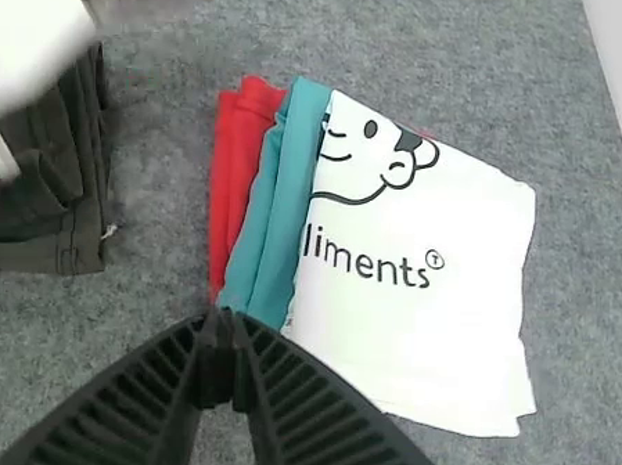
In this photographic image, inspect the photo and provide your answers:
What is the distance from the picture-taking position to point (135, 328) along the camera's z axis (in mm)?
314

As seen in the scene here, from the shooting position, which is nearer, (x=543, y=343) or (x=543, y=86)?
(x=543, y=343)

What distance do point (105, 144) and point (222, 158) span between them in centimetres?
6.4

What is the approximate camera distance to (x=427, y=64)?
465 millimetres

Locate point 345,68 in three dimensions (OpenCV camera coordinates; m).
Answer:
(0.024, -0.113, 0.429)

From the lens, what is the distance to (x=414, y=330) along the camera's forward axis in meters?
0.341

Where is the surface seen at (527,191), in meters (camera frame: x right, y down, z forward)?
(0.136, -0.026, 0.405)

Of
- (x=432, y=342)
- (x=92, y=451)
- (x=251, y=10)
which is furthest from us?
(x=251, y=10)

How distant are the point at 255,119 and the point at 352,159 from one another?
0.059 metres

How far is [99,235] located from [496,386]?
23.2cm

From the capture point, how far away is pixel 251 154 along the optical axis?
349 mm

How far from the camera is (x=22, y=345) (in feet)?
0.949

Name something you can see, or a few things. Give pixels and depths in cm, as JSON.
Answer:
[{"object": "white printed shirt", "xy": [424, 294], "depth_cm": 35.0}]

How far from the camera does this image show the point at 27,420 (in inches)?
11.06

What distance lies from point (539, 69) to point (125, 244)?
36.8 cm

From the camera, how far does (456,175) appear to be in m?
0.387

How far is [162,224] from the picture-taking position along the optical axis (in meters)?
0.338

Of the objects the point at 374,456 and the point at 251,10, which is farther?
the point at 251,10
